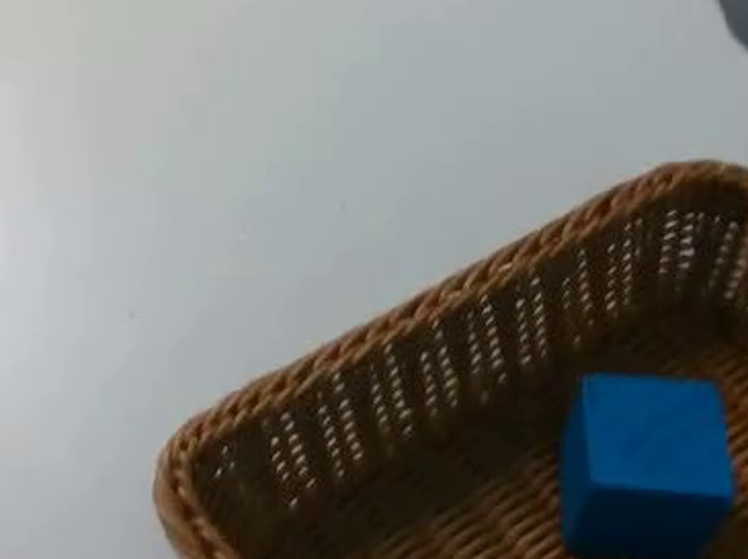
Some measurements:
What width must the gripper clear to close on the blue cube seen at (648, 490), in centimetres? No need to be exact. 6cm
